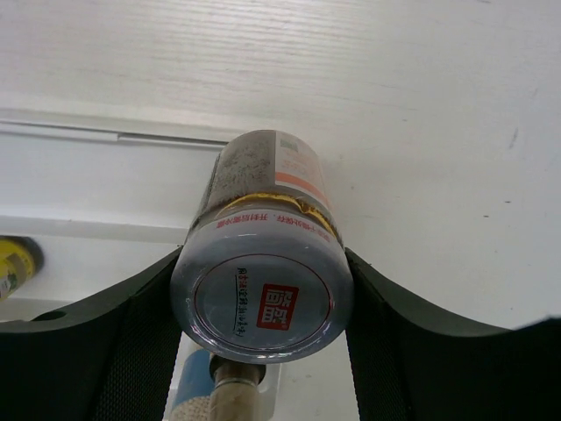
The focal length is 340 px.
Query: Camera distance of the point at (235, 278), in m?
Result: Approx. 0.105 meters.
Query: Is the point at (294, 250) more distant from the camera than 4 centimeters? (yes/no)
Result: Yes.
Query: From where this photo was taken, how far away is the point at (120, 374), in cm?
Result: Approx. 8.1 centimeters.
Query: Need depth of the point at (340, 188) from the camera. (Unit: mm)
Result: Approx. 293 millimeters.
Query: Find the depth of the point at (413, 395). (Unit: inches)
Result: Approx. 2.7 inches.
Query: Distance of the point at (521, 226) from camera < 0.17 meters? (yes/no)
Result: No.
